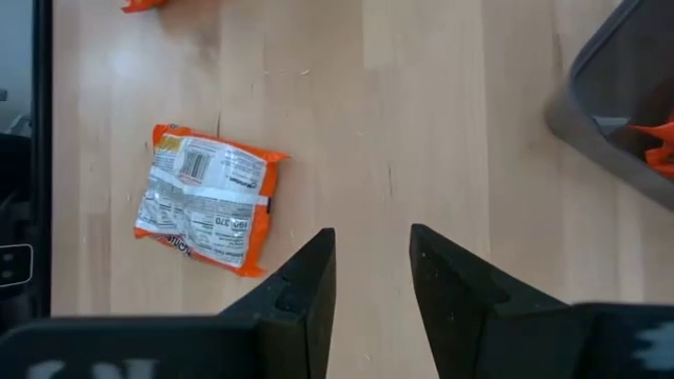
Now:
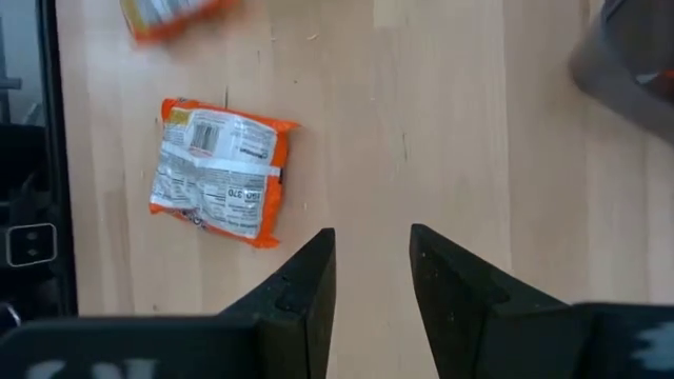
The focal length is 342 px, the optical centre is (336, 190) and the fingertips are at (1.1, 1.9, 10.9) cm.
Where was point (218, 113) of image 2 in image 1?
[210, 141]
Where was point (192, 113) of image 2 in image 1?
[183, 140]
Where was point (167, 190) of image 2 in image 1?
[154, 215]
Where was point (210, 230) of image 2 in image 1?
[195, 256]
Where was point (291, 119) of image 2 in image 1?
[281, 150]
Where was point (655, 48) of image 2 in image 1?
[620, 101]
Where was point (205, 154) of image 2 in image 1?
[195, 181]
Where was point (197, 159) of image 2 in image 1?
[186, 186]
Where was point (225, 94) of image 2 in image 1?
[218, 123]
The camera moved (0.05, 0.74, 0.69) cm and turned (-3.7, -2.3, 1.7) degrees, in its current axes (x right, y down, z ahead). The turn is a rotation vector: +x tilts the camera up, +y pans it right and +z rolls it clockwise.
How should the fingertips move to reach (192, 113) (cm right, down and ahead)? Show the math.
In image 1: (183, 140)
Lens distortion: small
Without the rotation = (183, 140) rotated by (3.7, 2.3, -1.7) degrees = (196, 123)
Disparity in y = 123 - 113 = 10 px
Pixels from centre = 123 - 190 = -67 px
Depth = (focal length × move down - pixels from centre × move ahead) / disparity = (342 × 0.74 - (-67) × 0.69) / 10 = (253.08 - (-46.23)) / 10 = 299.31 / 10 = 29.9 cm
Right of the camera = (x - centre x) × depth / focal length = (192 - 336) × 29.9 / 342 = -12.6 cm
Down from the camera = (y - centre y) × depth / focal length = (113 - 190) × 29.9 / 342 = -6.7 cm
From the fingertips = (right, down, depth) - fingertips = (-12.6, -6.7, 29.9) - (1.1, 1.9, 10.9) = (-13.7, -8.6, 19.0) cm
Between the fingers? no
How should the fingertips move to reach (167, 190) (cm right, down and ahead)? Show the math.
In image 1: (154, 215)
Lens distortion: small
Without the rotation = (154, 215) rotated by (3.7, 2.3, -1.7) degrees = (172, 198)
Disparity in y = 198 - 190 = 8 px, too small to triangulate
Depth by eye ≈ 30.4 cm
Right of the camera = (x - centre x) × depth / focal length = (167 - 336) × 30.4 / 342 = -15.0 cm
Down from the camera = (y - centre y) × depth / focal length = (190 - 190) × 30.4 / 342 = 0.0 cm
From the fingertips = (right, down, depth) - fingertips = (-15.0, 0.0, 30.4) - (1.1, 1.9, 10.9) = (-16.1, -1.9, 19.5) cm
Between the fingers? no
